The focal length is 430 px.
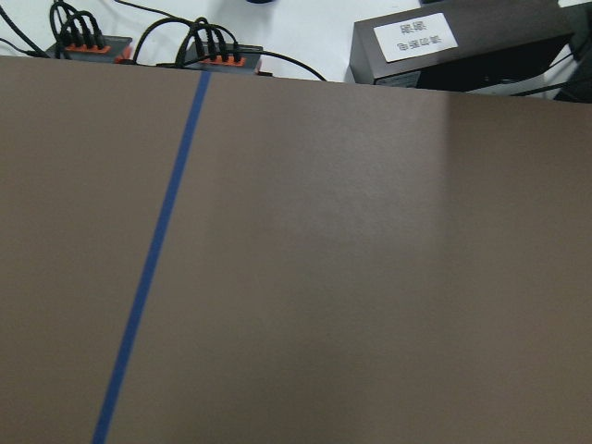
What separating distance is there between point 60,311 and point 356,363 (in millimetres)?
243

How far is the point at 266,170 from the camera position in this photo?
0.383 m

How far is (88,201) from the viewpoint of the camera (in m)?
0.381

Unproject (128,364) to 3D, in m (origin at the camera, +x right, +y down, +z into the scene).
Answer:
(-0.131, 0.113, 0.332)

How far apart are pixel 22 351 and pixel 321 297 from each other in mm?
242

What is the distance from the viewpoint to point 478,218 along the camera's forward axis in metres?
0.360

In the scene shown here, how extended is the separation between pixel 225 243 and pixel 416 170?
0.179 metres

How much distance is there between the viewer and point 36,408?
32.4 cm

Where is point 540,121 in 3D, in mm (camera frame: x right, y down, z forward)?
(222, -90, 387)

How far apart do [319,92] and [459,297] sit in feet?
0.732

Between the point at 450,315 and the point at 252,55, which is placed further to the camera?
the point at 252,55

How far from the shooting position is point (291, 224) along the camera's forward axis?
36.5cm

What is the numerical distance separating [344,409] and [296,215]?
157 mm

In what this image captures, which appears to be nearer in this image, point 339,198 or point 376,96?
point 339,198

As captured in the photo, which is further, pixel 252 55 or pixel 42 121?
pixel 252 55

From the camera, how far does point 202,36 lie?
513 millimetres

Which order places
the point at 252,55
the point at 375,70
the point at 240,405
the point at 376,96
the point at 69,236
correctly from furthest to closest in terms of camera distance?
the point at 252,55 → the point at 375,70 → the point at 376,96 → the point at 69,236 → the point at 240,405

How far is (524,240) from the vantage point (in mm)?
352

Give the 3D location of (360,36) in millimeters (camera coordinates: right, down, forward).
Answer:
(71, -203, 471)

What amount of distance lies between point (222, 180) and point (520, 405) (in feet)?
0.968

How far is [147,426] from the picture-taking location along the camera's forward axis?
31.7 centimetres

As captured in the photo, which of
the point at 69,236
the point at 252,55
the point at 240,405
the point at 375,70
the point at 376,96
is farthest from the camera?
the point at 252,55

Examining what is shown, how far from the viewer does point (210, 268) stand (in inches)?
13.99
